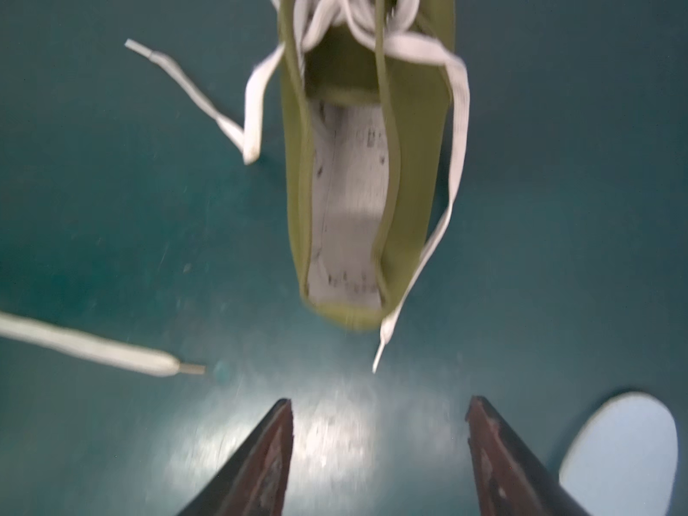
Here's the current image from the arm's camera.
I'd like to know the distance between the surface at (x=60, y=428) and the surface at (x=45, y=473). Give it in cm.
3.4
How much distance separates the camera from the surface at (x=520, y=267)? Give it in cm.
20.7
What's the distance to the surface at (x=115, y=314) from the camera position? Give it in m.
0.230
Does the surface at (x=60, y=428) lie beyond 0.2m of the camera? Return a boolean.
true
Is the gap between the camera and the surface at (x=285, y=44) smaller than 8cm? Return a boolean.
false
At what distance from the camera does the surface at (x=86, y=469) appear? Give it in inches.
9.3
